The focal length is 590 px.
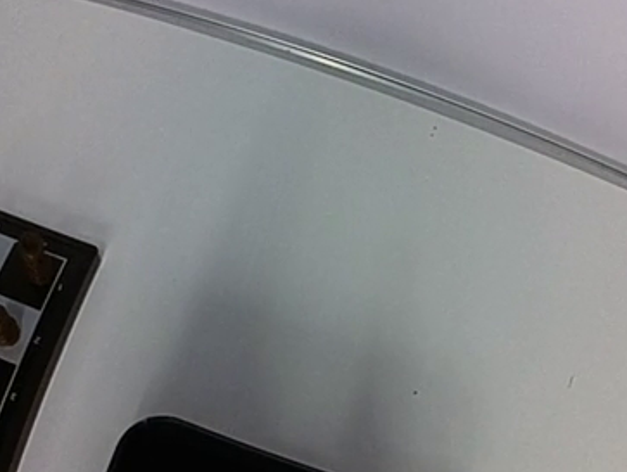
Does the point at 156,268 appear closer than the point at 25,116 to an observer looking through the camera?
Yes

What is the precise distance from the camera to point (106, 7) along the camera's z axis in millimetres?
434

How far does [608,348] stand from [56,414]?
0.35 m

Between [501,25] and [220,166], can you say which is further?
[501,25]

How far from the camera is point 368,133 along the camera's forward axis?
0.43m

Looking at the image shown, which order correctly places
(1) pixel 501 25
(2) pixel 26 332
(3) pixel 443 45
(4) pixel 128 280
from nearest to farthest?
1. (2) pixel 26 332
2. (4) pixel 128 280
3. (1) pixel 501 25
4. (3) pixel 443 45

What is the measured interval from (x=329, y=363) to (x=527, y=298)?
151mm

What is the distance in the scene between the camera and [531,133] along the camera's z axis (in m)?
0.50

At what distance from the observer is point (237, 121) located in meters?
0.40

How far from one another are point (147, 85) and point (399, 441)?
0.29 meters

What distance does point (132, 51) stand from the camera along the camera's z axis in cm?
41.6

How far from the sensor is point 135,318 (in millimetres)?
314

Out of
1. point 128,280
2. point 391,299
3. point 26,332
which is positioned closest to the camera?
point 26,332

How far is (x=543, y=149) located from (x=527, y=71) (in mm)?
68

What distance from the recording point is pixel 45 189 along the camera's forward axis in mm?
340

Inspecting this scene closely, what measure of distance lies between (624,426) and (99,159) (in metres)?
0.39

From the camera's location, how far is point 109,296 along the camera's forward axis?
317mm

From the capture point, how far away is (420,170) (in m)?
0.42

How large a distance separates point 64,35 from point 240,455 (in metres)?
0.34

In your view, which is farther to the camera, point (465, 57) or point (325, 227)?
point (465, 57)

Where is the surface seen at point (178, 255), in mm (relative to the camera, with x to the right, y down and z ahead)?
(-79, 11, 340)

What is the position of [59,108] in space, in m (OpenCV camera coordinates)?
(-0.174, -0.086, 0.374)

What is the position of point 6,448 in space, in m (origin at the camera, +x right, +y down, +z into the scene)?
(-0.150, 0.101, 0.248)
